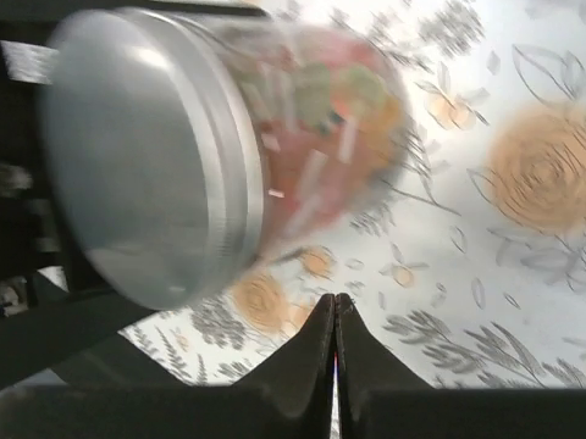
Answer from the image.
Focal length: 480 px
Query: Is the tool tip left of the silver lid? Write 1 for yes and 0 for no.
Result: 0
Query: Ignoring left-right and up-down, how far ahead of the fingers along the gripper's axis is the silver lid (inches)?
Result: 0.6
